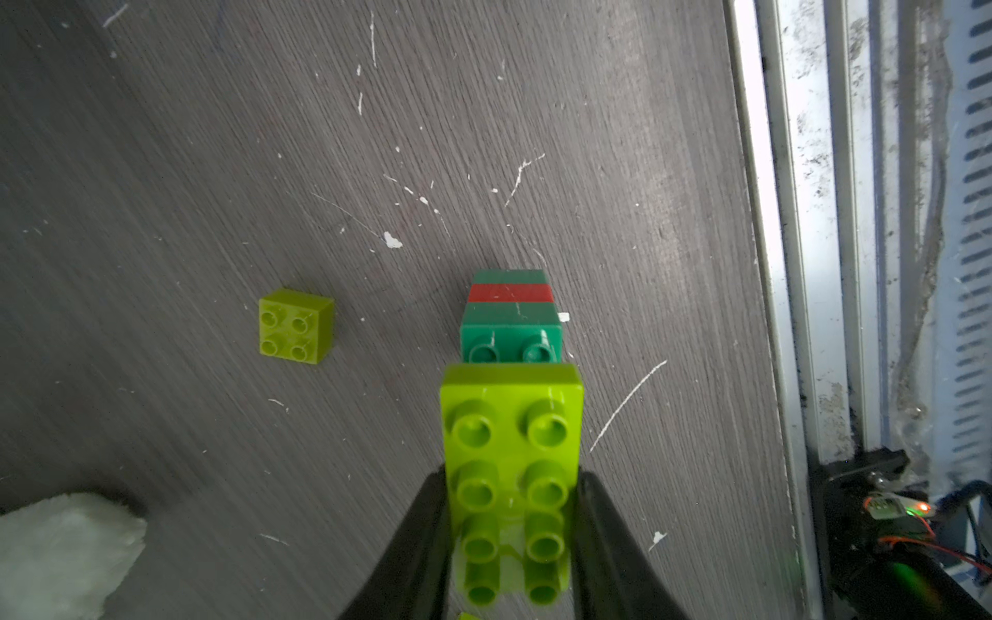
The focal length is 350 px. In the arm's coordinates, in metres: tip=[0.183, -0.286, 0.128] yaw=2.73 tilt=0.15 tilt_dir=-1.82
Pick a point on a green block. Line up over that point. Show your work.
Green block: at (294, 315)
Where the gripper would land: (505, 494)
Gap right in the image ≈ -0.117 m
Gap up in the image ≈ 0.012 m
Image right, in the arm's axes = (cos(yaw), sin(yaw)) = (cos(2.73), sin(2.73)) = (-0.916, 0.400)
Image up, in the arm's axes = (-sin(yaw), cos(yaw)) = (-0.400, -0.916)
Move = gap right · image right + gap up · image up = -0.117 · (-0.916, 0.400) + 0.012 · (-0.400, -0.916) = (0.102, -0.058) m
Target = tip + move = (0.183, -0.286) + (0.102, -0.058) = (0.285, -0.344) m
Length of the move = √(0.102² + (-0.058)²) = 0.117 m
Lined up before the move (within 0.02 m)? 0.117 ≥ 0.02, so no
